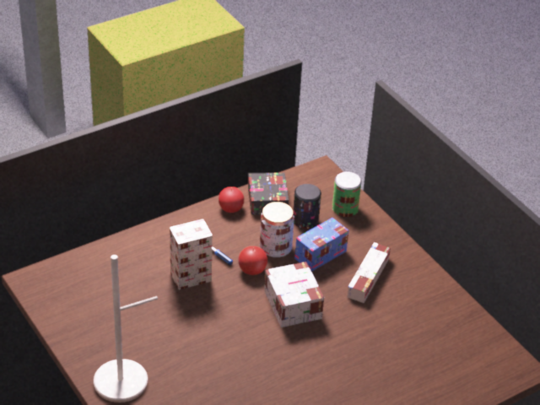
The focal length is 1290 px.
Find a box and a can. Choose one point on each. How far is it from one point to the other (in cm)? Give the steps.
Box: at (369, 272), depth ≈ 341.5 cm
Can: at (306, 206), depth ≈ 353.5 cm
Difference in the image plane ≈ 23.8 cm
Depth difference = 353.5 − 341.5 = 12.0 cm
Distance = √(difference in the image plane² + depth difference²) = √(23.8² + 12.0²) = 26.7 cm
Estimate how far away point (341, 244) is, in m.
3.495
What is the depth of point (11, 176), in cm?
345.7
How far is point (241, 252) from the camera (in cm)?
342.6
